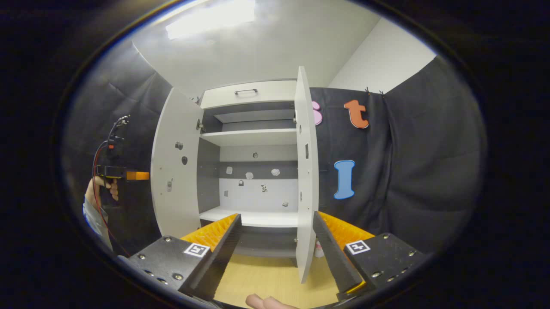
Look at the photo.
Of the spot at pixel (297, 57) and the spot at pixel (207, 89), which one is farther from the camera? The spot at pixel (297, 57)
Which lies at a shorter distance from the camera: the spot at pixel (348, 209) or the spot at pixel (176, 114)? The spot at pixel (176, 114)
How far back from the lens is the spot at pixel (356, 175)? 55.1 cm
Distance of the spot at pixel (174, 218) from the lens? 27.7 cm
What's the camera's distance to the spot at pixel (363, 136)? 57.3 cm
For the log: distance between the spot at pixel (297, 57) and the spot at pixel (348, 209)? 177.0 cm
